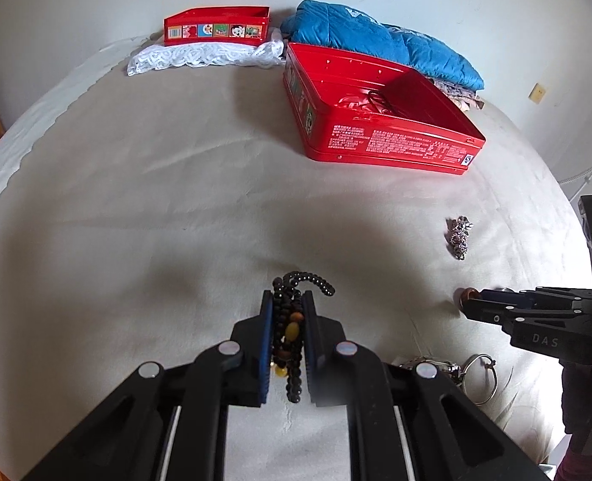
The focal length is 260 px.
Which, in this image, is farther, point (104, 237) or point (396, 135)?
point (396, 135)

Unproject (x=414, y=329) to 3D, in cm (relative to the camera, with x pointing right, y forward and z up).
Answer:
(9.4, 18.3, -7.0)

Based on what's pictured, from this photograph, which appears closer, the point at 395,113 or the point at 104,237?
the point at 104,237

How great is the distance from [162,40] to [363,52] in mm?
459

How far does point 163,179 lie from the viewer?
0.220 m

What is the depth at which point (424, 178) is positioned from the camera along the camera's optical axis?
0.289 m

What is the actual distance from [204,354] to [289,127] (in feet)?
0.925

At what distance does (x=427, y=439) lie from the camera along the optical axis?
0.042 m

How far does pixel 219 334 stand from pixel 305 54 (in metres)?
0.415

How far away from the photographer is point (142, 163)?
22.7 cm

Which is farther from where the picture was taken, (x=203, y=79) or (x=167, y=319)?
(x=203, y=79)

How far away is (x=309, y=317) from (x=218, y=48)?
19.59 inches

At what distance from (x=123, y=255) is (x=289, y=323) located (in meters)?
0.154

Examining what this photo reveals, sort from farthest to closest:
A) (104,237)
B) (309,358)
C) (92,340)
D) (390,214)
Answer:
(390,214)
(104,237)
(92,340)
(309,358)

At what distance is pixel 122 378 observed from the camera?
12.7 cm

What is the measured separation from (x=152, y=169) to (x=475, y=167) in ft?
1.497

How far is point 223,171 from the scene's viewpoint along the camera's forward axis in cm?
23.6

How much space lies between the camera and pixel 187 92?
1.038ft

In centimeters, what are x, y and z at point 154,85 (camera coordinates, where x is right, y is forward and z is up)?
(-22.9, 32.5, 25.4)

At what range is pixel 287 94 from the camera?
1.109ft

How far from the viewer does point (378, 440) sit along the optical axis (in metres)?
0.040

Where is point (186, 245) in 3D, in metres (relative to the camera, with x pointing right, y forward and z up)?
(-0.085, 0.189, -0.004)

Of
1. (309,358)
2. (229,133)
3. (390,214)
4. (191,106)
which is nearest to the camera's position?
(309,358)
